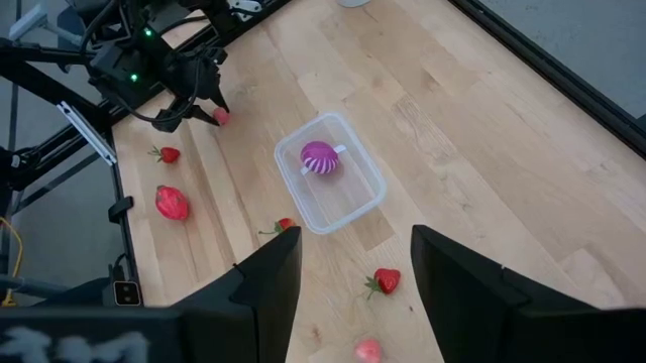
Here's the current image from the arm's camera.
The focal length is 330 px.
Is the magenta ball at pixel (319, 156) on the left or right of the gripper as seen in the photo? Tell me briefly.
Confirmed: left.

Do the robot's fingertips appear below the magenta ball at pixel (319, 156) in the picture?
Yes.

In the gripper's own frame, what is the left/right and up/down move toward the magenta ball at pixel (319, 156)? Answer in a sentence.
It's 1.8 cm left and 7.7 cm down in the gripper's frame.

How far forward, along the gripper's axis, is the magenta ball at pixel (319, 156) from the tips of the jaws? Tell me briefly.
Roughly 37.3 cm ahead of the tips.

